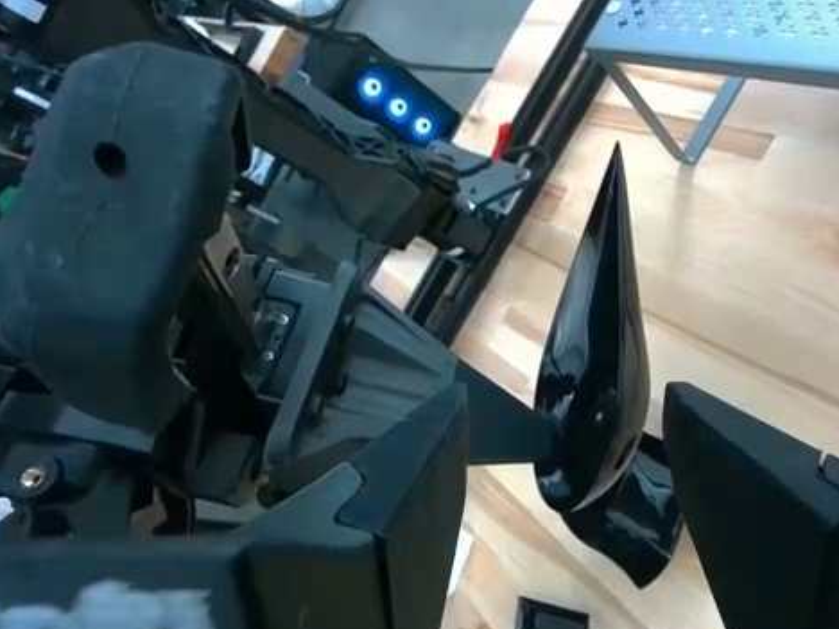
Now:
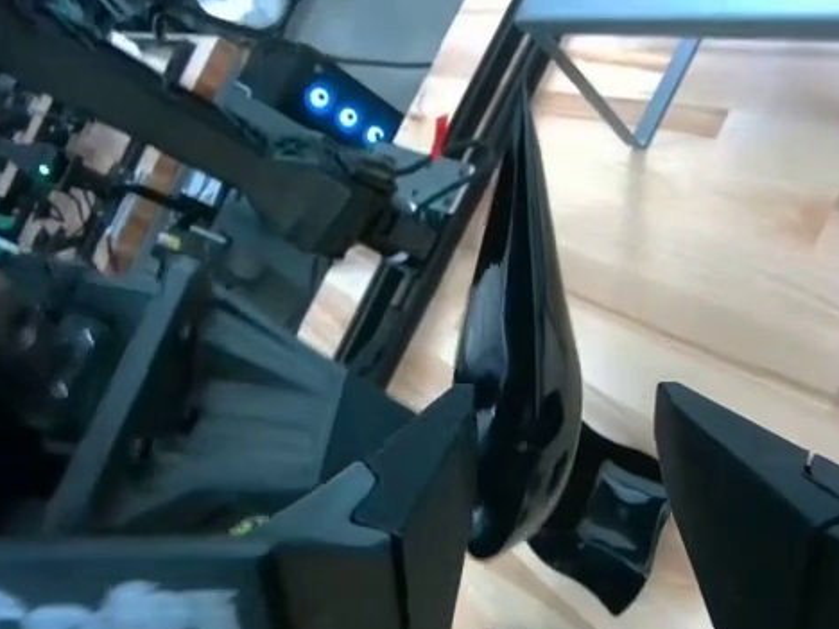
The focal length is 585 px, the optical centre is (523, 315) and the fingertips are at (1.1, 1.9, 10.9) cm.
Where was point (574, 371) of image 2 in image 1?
[645, 368]
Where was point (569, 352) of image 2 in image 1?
[642, 352]
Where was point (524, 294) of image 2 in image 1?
[610, 302]
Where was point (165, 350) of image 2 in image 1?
[335, 333]
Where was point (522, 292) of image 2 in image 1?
[608, 300]
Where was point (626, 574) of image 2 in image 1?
[651, 553]
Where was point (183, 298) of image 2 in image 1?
[347, 293]
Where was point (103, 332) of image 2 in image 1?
[292, 313]
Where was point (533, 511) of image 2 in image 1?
[601, 482]
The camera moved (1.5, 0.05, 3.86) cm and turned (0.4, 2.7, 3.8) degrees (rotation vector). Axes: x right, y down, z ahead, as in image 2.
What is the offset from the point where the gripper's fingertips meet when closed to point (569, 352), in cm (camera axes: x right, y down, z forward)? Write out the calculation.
In image 1: (642, 352)
Lens distortion: small
With the camera's turn undone = (642, 352) rotated by (-0.4, -2.7, -3.8) degrees = (616, 349)
Parallax in x = 616 - 569 = 47 px
Pixels from centre = 616 - 523 = 93 px
Depth = (focal length * move right - pixels from centre * move ahead) / parallax = (585 * 1.5 - 93 * 3.86) / 47 = (877.5 - 358.98) / 47 = 518.52 / 47 = 11.0 cm
Right of the camera = (x - centre x) * depth / focal length = (569 - 523) * 11.0 / 585 = 0.9 cm
Down from the camera = (y - centre y) * depth / focal length = (352 - 315) * 11.0 / 585 = 0.7 cm
From the fingertips = (right, down, depth) - fingertips = (0.9, 0.7, 11.0) - (1.1, 1.9, 10.9) = (-0.2, -1.2, 0.1) cm
Would the fingertips close on that exact spot? maybe
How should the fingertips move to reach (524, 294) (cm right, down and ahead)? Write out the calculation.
In image 1: (610, 302)
Lens distortion: small
With the camera's turn undone = (610, 302) rotated by (-0.4, -2.7, -3.8) degrees = (581, 301)
Parallax in x = 581 - 524 = 57 px
Pixels from centre = 581 - 523 = 58 px
Depth = (focal length * move right - pixels from centre * move ahead) / parallax = (585 * 1.5 - 58 * 3.86) / 57 = (877.5 - 223.88) / 57 = 653.62 / 57 = 11.5 cm
Right of the camera = (x - centre x) * depth / focal length = (524 - 523) * 11.5 / 585 = 0.0 cm
Down from the camera = (y - centre y) * depth / focal length = (294 - 315) * 11.5 / 585 = -0.4 cm
From the fingertips = (right, down, depth) - fingertips = (0.0, -0.4, 11.5) - (1.1, 1.9, 10.9) = (-1.1, -2.3, 0.6) cm
Would the fingertips close on that exact spot? no
